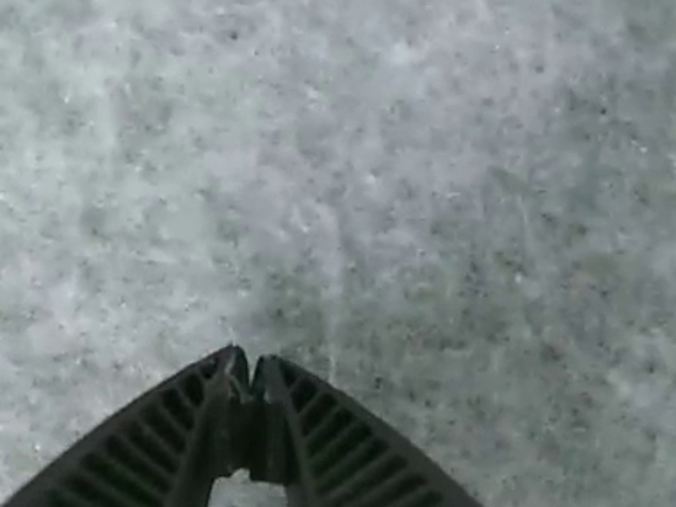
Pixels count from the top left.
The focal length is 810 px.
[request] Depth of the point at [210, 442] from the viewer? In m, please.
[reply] 0.113 meters
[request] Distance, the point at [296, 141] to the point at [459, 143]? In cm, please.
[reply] 2.9 centimeters
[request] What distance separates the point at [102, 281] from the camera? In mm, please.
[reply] 138 millimeters
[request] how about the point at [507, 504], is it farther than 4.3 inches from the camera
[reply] yep
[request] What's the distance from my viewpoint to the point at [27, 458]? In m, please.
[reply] 0.136 meters
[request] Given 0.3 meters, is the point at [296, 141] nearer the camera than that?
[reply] yep
